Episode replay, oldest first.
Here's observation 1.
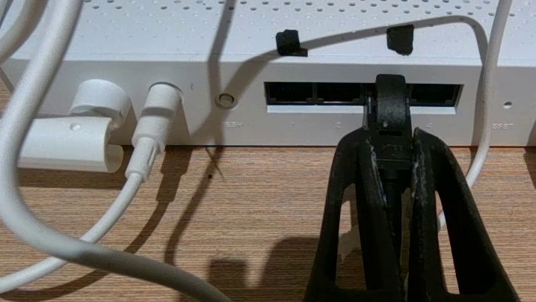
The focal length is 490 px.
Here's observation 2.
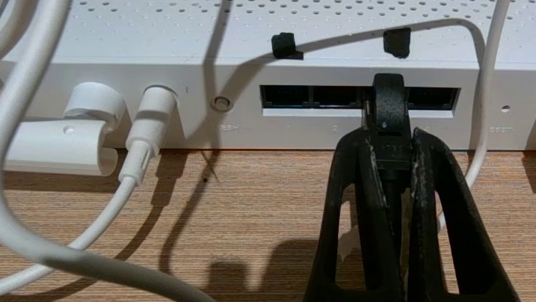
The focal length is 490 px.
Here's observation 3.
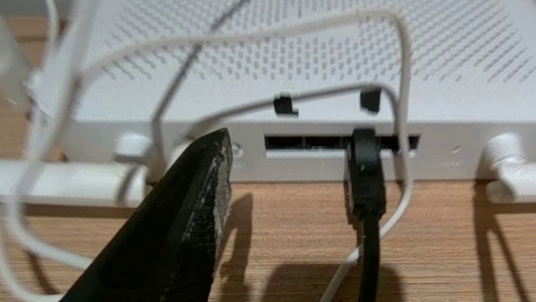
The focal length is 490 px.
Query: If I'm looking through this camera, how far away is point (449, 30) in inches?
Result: 8.1 inches
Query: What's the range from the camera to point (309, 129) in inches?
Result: 7.0 inches
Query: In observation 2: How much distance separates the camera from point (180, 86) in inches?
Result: 5.7 inches
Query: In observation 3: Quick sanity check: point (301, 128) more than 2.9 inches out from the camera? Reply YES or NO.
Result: YES
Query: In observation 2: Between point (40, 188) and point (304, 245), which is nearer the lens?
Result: point (304, 245)
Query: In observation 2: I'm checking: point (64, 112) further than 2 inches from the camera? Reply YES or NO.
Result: YES
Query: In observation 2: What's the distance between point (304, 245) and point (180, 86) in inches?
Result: 2.3 inches
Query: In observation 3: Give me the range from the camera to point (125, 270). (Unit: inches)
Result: 3.3 inches
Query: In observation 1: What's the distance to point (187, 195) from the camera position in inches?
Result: 6.0 inches
